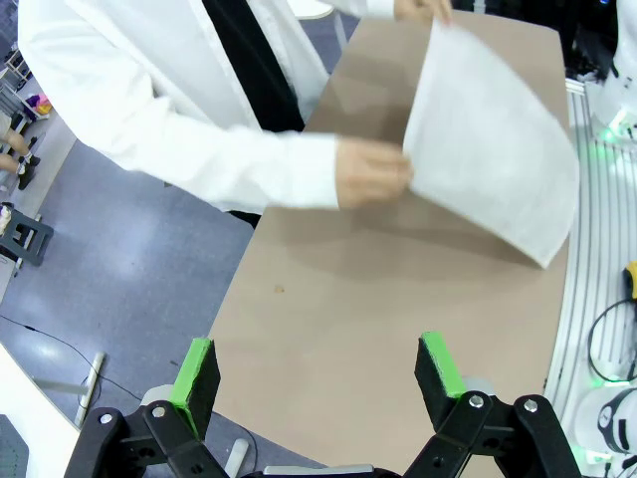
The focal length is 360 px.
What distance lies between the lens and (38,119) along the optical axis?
322.9 cm

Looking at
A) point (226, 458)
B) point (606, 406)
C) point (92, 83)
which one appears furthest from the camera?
point (226, 458)

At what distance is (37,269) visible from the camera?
223.7 centimetres

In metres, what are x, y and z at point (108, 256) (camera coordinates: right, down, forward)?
(-1.331, 0.071, 2.038)

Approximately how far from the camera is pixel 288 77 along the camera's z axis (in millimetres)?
744

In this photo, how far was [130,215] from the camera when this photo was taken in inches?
83.42

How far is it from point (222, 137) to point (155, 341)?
1571mm

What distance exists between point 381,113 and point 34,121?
4.676 meters

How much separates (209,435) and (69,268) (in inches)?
61.55

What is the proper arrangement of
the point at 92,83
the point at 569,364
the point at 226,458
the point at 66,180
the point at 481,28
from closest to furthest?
the point at 92,83, the point at 569,364, the point at 481,28, the point at 226,458, the point at 66,180

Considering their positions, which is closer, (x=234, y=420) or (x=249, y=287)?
(x=234, y=420)

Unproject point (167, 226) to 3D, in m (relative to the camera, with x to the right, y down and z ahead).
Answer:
(-0.877, -0.109, 1.985)

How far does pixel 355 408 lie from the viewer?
1.797ft

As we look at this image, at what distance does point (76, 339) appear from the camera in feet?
6.128

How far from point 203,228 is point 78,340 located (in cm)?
111.4

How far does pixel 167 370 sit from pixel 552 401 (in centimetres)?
165.6

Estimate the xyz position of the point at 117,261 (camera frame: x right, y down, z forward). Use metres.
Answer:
(-1.238, 0.100, 2.001)

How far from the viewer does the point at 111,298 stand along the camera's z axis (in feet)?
6.238

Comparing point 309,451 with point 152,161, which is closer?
point 152,161

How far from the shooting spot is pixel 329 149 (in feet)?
1.532

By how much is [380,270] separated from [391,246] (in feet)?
0.162

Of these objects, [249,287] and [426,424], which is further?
[249,287]

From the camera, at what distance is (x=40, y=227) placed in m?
2.263
